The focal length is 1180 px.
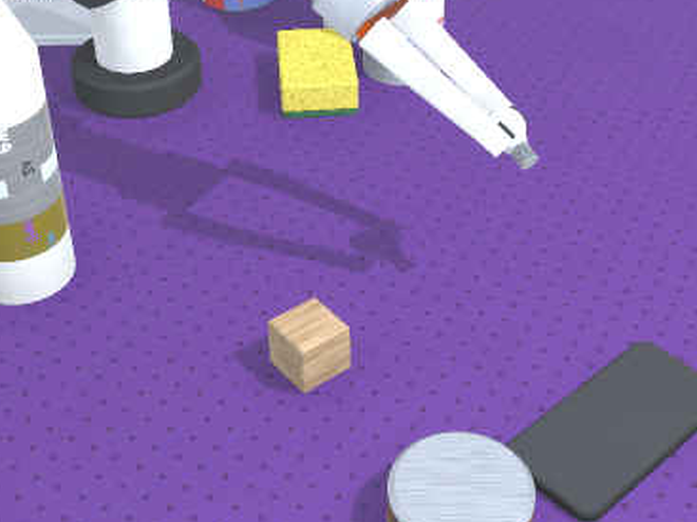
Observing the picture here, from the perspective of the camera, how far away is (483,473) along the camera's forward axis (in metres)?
0.698

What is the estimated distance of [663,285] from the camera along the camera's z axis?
2.876 feet

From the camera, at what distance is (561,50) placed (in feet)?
3.763

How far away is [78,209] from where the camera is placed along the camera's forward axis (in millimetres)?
954

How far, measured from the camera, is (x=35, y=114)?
2.586ft

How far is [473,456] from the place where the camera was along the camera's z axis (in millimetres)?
708
